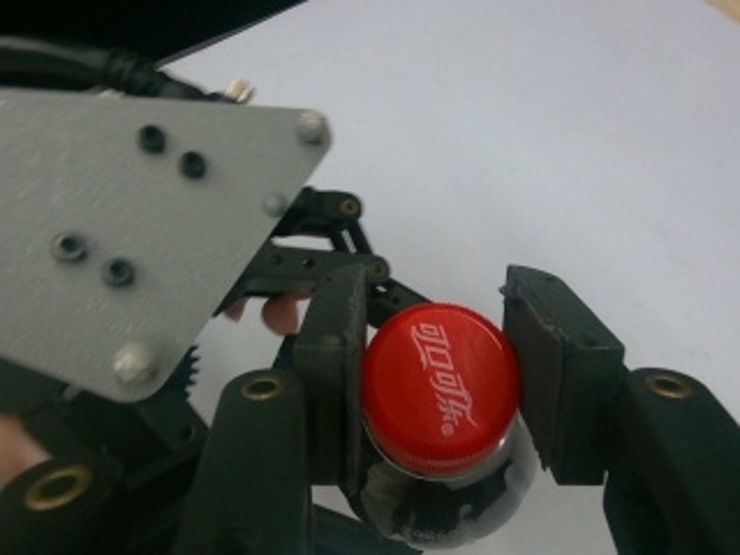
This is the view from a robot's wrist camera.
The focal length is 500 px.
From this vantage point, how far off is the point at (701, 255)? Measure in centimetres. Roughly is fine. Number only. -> 29
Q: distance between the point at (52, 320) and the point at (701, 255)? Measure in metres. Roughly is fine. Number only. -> 0.33
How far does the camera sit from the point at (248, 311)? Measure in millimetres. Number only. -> 319
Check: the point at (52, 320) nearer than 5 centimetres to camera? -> no
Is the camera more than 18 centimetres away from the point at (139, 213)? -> no
